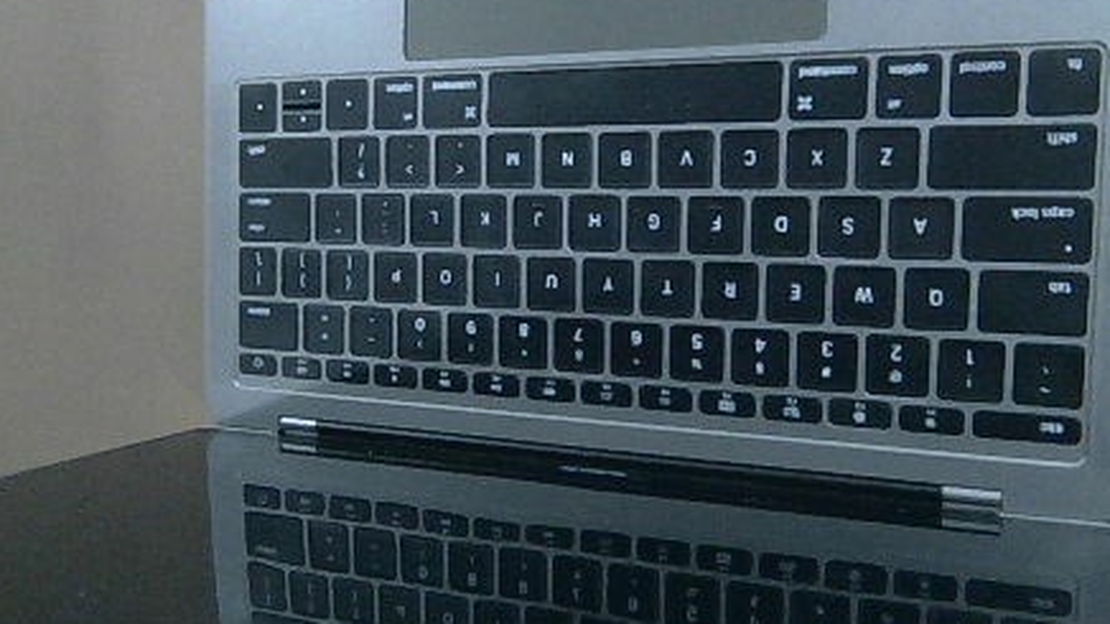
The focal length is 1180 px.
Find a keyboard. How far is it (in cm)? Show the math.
Pixel: (823, 245)
Endpoints: (655, 424), (672, 66)
Span in the image = sqrt((672 - 655)^2 + (424 - 66)^2) = 358 px
Real span: about 10.4 cm
Depth = focal length * real span / span in the image = 1180 * 10.4 / 358 = 34.3 cm
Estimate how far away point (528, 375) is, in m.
0.365
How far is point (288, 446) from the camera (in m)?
0.391
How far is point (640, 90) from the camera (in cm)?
34.3
